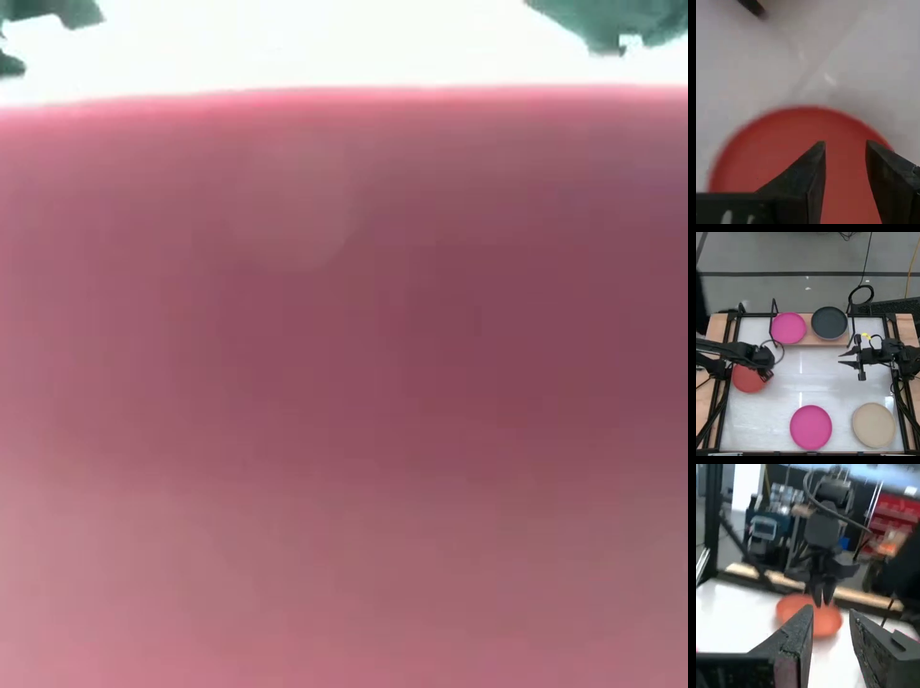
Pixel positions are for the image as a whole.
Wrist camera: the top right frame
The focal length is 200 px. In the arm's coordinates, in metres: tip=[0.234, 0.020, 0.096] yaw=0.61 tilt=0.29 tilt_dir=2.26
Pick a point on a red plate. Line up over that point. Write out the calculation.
Red plate: at (772, 155)
Going straight down, the gripper lands at: (842, 125)
Gap right in the picture ≈ -0.078 m
Gap up in the picture ≈ -0.033 m
Picture right, in the arm's axes = (cos(yaw), sin(yaw)) = (cos(0.61), sin(0.61)) = (0.820, 0.573)
Picture up, in the arm's axes = (-sin(yaw), cos(yaw)) = (-0.573, 0.820)
Move = gap right × picture right + gap up × picture up = -0.078 × (0.820, 0.573) + (-0.033) × (-0.573, 0.820) = (-0.045, -0.072) m
Goal = tip + move = (0.234, 0.020) + (-0.045, -0.072) = (0.189, -0.052) m
Distance to move = √((-0.045)² + (-0.072)²) = 0.085 m
Lined up before moving (within 0.02 m)? 0.085 ≥ 0.02, so no
